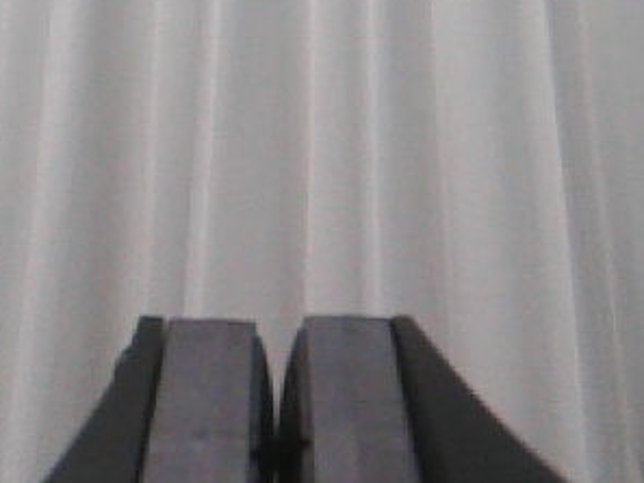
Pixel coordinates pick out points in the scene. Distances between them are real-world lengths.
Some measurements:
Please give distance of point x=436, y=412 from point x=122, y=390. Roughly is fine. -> 3 centimeters.
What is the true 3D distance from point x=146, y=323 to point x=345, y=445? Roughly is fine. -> 3 centimeters.
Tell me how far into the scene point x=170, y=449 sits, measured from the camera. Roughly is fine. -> 9 centimeters.
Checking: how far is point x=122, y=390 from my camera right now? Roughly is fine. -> 10 centimeters.
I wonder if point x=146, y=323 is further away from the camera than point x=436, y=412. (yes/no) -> Yes.
